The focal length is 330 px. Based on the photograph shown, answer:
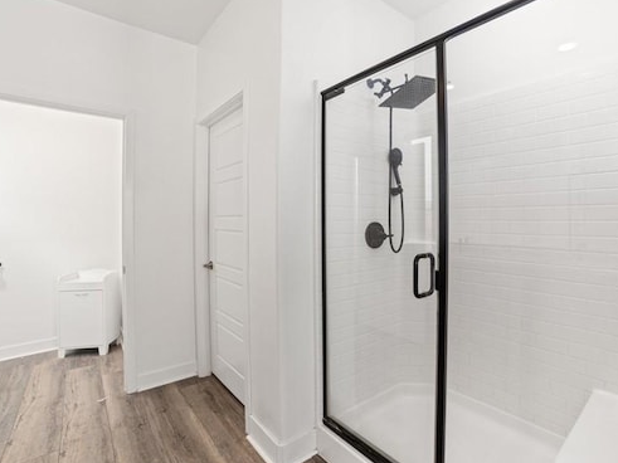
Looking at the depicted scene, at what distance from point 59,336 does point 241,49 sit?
118 inches

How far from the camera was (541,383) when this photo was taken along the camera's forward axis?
5.47ft

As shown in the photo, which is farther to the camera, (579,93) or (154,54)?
(154,54)

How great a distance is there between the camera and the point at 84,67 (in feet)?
8.01

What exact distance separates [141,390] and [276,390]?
1.38 meters

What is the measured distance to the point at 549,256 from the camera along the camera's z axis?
5.25ft

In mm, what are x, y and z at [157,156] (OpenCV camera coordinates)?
(-1137, -581, 2680)

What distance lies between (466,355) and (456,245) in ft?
2.36

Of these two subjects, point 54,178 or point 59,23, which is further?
point 54,178

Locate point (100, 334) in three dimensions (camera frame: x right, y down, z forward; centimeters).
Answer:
(-190, 94, 336)

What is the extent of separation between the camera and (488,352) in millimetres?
1854

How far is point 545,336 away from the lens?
164 centimetres

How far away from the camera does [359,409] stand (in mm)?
1779

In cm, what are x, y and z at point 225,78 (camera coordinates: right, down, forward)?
(-55, -104, 229)

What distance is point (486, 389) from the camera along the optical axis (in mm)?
1857

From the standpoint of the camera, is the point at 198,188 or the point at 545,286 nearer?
the point at 545,286

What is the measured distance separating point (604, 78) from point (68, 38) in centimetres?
319

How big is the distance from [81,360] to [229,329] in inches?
65.4

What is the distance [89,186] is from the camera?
12.4 ft

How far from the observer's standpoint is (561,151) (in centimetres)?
153

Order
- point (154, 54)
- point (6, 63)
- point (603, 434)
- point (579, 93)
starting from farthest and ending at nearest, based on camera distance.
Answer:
1. point (154, 54)
2. point (6, 63)
3. point (579, 93)
4. point (603, 434)

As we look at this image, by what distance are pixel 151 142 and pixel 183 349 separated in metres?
1.63

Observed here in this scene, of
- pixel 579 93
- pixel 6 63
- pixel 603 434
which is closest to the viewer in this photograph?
pixel 603 434
